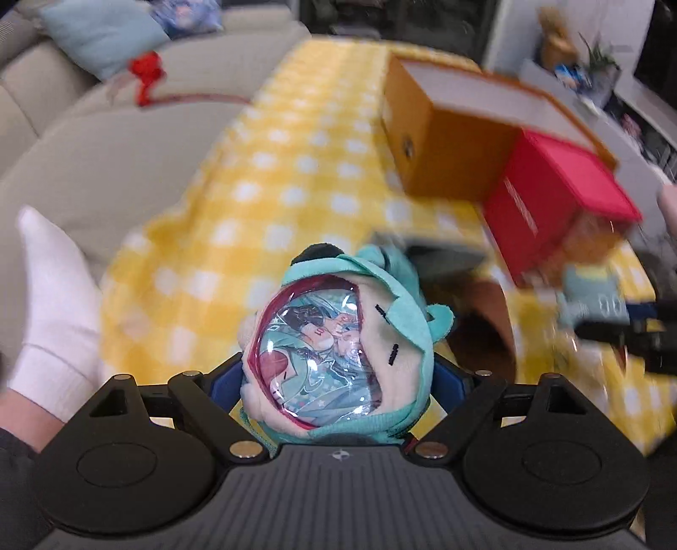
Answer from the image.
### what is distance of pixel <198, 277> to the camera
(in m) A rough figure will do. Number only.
0.26

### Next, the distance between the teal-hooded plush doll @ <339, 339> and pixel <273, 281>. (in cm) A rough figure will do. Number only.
14

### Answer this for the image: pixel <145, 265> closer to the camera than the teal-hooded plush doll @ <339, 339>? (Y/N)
N

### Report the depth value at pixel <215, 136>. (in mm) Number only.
404

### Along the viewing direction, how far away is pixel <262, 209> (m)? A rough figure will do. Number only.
0.31

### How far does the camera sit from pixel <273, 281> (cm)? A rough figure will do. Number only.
26

